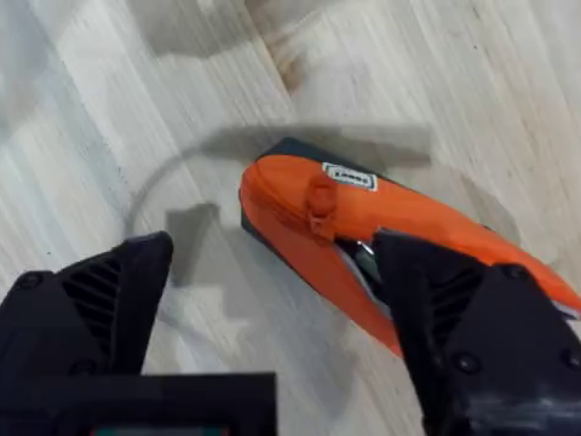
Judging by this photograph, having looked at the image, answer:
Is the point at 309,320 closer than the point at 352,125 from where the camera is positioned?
No

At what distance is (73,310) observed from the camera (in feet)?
0.501

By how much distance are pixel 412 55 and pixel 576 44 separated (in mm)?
120

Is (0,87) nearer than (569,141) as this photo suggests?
Yes

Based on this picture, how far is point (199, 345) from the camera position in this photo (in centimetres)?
35.5

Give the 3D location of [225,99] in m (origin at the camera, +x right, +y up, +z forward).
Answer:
(-0.048, 0.087, 0.323)

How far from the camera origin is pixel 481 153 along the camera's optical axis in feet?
1.114

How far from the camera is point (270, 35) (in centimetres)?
31.7

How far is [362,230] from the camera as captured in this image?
0.808 ft

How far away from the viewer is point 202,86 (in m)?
0.321

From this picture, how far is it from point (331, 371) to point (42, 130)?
29.2 cm

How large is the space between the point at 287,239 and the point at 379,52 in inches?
6.09

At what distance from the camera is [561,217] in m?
0.351

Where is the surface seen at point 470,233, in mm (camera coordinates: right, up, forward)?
(96, -8, 241)

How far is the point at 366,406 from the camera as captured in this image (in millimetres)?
371

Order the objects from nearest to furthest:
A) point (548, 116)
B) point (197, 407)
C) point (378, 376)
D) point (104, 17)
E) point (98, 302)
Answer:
1. point (197, 407)
2. point (98, 302)
3. point (104, 17)
4. point (548, 116)
5. point (378, 376)

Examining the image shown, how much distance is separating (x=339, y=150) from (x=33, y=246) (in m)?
0.247
